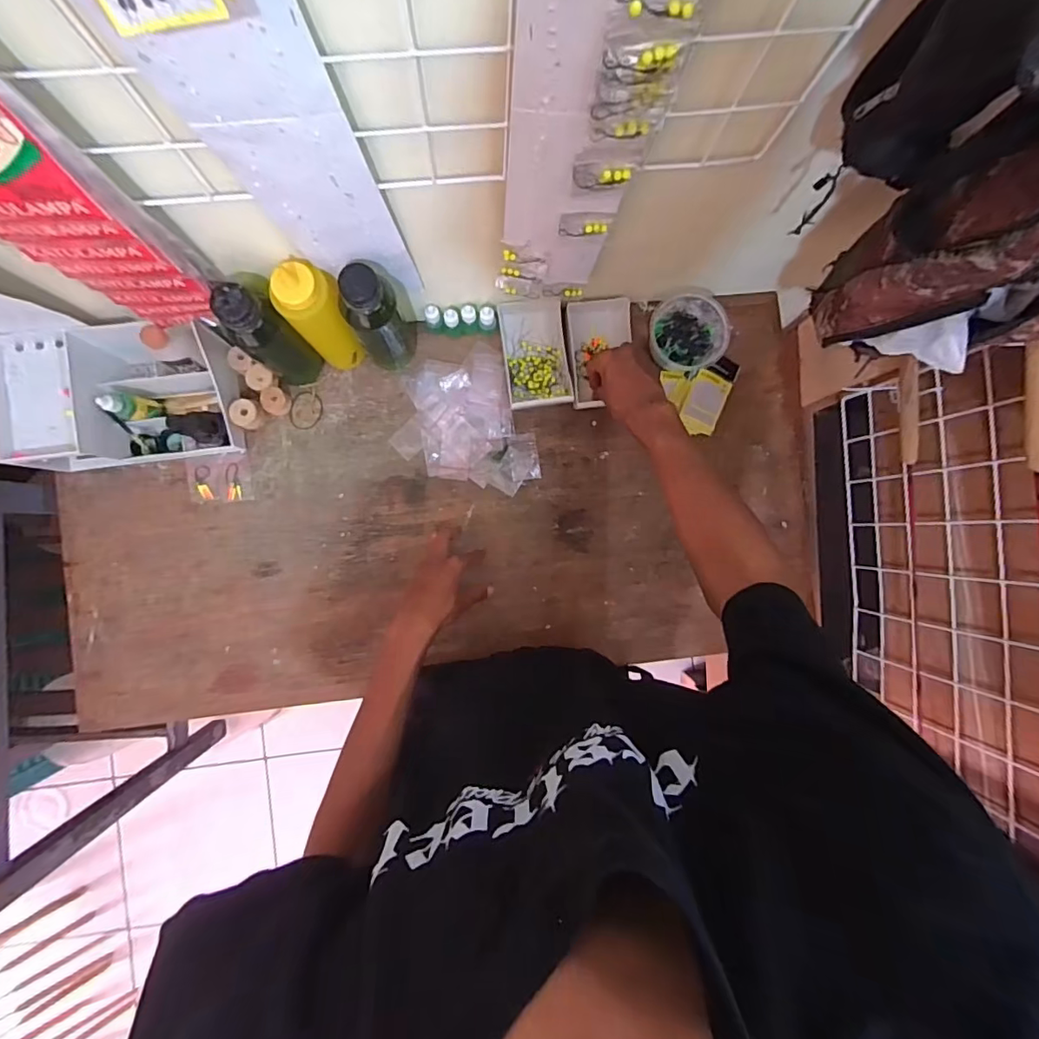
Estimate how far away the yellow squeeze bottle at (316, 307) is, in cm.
60.2
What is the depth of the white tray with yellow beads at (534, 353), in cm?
69.4
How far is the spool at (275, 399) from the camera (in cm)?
67.9
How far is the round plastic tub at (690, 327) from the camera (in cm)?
68.6
